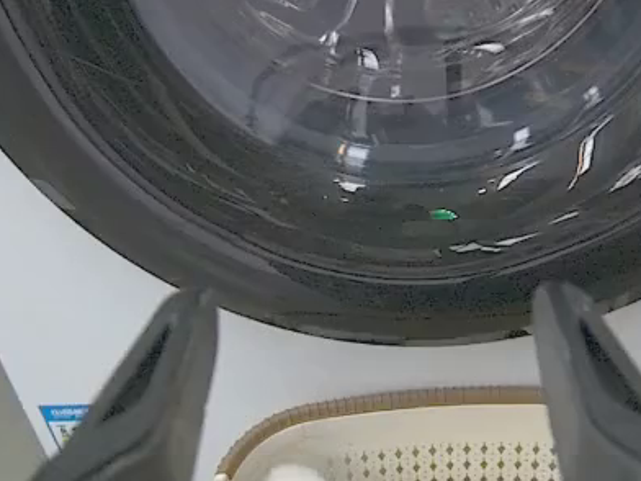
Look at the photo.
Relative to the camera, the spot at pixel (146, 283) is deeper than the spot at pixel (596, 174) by 110 mm.
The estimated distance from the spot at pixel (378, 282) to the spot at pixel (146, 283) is 165 mm.
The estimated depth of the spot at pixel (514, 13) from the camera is 449 mm.
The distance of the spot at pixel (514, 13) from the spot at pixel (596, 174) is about 104 mm.
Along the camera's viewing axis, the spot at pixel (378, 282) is 463 mm out.
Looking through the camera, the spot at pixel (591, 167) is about 428 mm away.
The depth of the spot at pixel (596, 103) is 442 mm.
